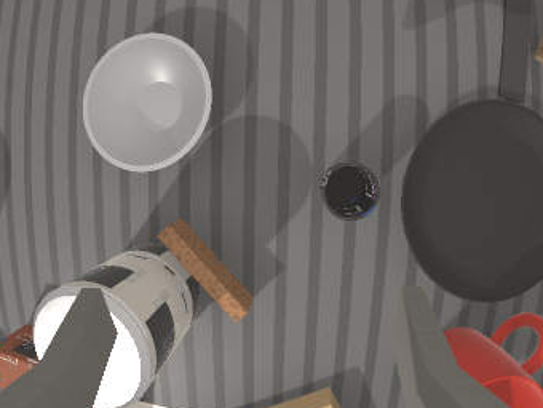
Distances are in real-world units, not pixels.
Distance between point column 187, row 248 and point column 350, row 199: 0.111 m
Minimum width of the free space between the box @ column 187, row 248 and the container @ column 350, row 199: 0.083 m
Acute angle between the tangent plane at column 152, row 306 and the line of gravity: 0°
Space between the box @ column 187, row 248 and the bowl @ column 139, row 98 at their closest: 0.036 m
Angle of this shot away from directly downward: 8°
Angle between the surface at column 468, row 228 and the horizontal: 0°
